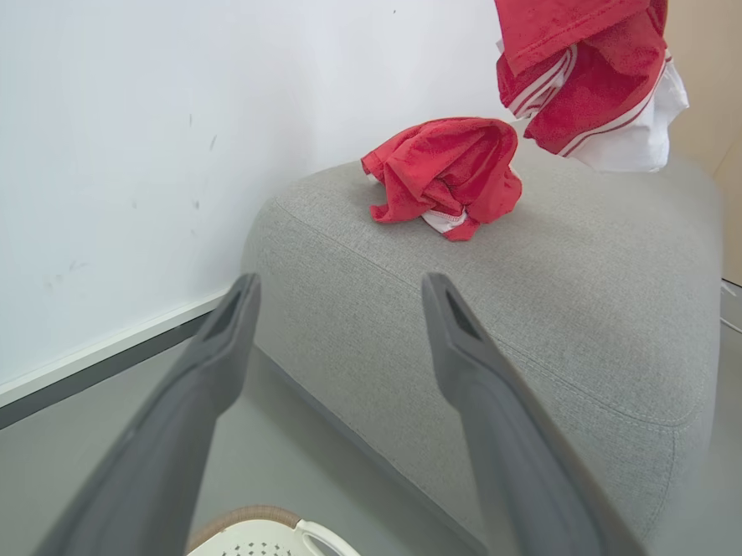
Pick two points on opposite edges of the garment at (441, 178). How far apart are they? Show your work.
Actual span ~ 12.5 cm
Edge pixels: (436, 120), (447, 237)
Span in the image = sqrt((447 - 436)**2 + (237 - 120)**2) = 118 px
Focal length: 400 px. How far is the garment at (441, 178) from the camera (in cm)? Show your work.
Depth = focal length * actual span / span in the image = 400 * 12.5 / 118 = 42.4 cm
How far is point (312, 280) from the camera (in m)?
0.47
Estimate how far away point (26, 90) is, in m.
0.39
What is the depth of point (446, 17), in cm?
84.4
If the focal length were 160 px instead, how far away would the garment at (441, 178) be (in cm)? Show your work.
Depth = focal length * actual span / span in the image = 160 * 12.5 / 118 = 16.9 cm
